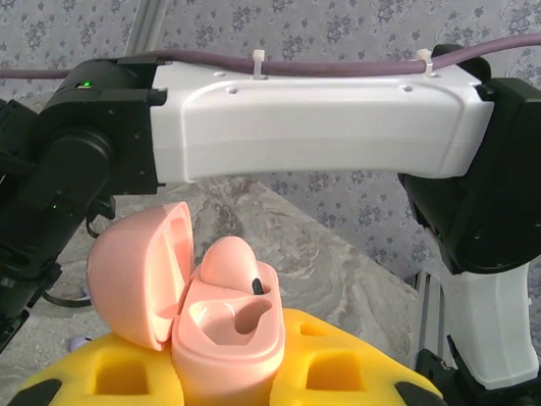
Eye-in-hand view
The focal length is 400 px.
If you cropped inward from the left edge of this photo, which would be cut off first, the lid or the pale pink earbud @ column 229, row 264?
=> the lid
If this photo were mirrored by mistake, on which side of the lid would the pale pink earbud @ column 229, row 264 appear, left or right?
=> left
